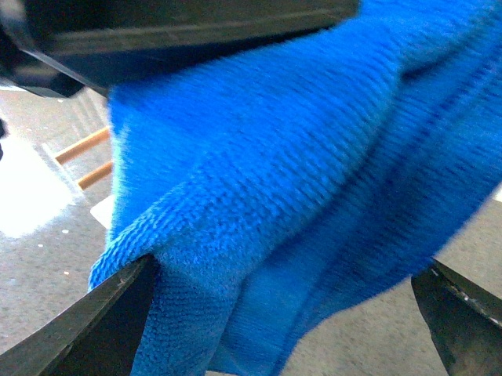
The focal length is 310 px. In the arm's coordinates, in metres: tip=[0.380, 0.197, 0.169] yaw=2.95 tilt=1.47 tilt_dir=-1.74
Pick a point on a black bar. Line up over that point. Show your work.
Black bar: pixel (180, 27)
Where the gripper would land: (275, 261)
Gap right in the picture ≈ -0.012 m
Gap up in the picture ≈ 0.014 m
Picture right, in the arm's axes = (cos(yaw), sin(yaw)) = (cos(2.95), sin(2.95)) = (-0.982, 0.190)
Picture up, in the arm's axes = (-sin(yaw), cos(yaw)) = (-0.190, -0.982)
Move = gap right × picture right + gap up × picture up = -0.012 × (-0.982, 0.190) + 0.014 × (-0.190, -0.982) = (0.009, -0.016) m
New position = tip + move = (0.380, 0.197) + (0.009, -0.016) = (0.389, 0.181) m
Distance to move = √(0.009² + (-0.016)²) = 0.018 m
Already lined up (within 0.02 m)? 0.018 < 0.02, so yes
